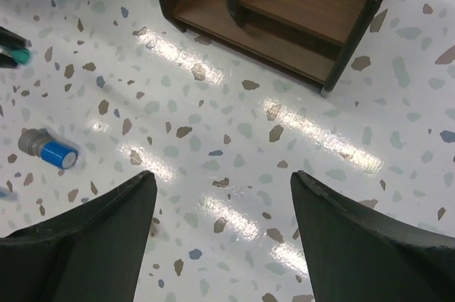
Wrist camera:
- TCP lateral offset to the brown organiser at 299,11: right: 0.060 m
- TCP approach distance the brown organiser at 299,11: 0.148 m
